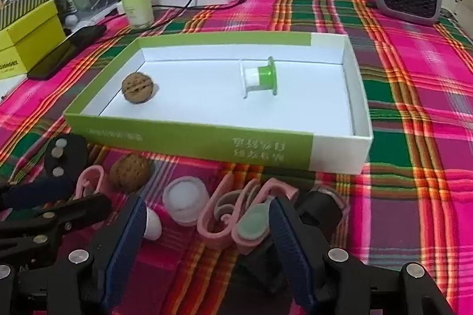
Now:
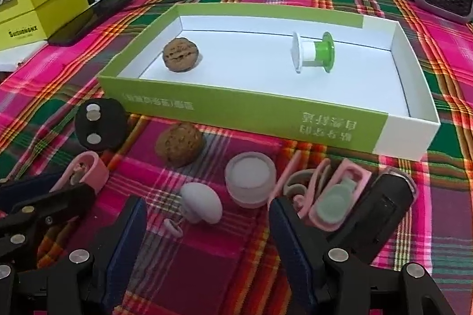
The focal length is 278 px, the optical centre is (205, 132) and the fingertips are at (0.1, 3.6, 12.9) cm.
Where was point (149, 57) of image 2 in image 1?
[111, 91]
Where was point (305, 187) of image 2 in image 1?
[233, 206]
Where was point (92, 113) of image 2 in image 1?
[57, 150]
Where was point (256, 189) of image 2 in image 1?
[188, 209]
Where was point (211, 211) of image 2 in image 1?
[152, 229]
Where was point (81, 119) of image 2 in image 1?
[48, 155]
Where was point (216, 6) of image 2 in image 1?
[173, 37]
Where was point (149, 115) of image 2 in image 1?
[109, 145]
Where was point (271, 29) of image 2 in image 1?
[225, 55]
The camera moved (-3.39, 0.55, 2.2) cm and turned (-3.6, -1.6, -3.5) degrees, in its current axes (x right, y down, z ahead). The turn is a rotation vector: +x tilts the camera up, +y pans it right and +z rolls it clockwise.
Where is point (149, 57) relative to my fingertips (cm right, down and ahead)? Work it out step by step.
Match in image 1: (111, 91)
Lens distortion: too large to triangulate
Depth by eye ~ 25.9 cm
Right of the camera ~ -5.4 cm
Down from the camera ~ -7.2 cm
From the fingertips = (right, down, depth) - fingertips = (-5.4, -7.2, 25.9) - (0.1, 3.6, 12.9) = (-5.5, -10.8, 13.0) cm
Between the fingers? no
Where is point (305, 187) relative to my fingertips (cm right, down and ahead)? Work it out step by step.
Match in image 1: (233, 206)
Lens distortion: small
Corrected for the turn = (233, 206) rotated by (3.6, 1.6, 3.5) degrees = (236, 190)
Shift in x = 236 - 305 = -69 px
Pixels from centre = 236 - 205 = 31 px
Depth = (focal length * move right - pixels from centre * move ahead) / shift = (278 * (-3.39) - 31 * 2.2) / (-69) = (-942.42 - 68.2) / (-69) = -1010.62 / (-69) = 14.6 cm
Right of the camera ~ 5.6 cm
Down from the camera ~ 3.1 cm
From the fingertips = (right, down, depth) - fingertips = (5.6, 3.1, 14.6) - (0.1, 3.6, 12.9) = (5.5, -0.5, 1.7) cm
Between the fingers? no
